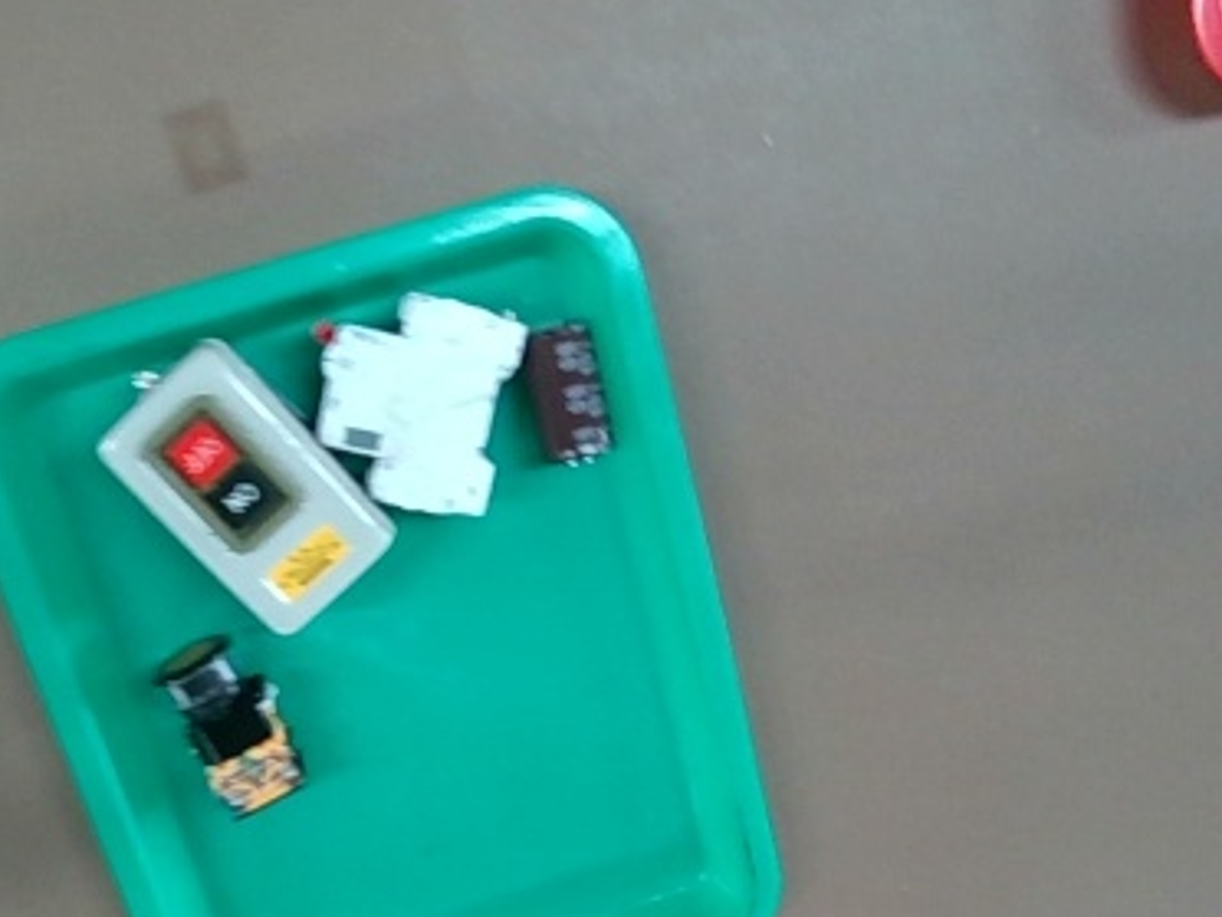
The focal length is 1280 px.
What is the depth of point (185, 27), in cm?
45.6
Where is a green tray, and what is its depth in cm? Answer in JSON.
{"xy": [500, 790], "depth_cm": 54.9}
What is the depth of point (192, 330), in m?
0.468
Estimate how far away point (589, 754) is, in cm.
54.9
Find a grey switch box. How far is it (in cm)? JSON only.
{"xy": [241, 488], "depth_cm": 45.2}
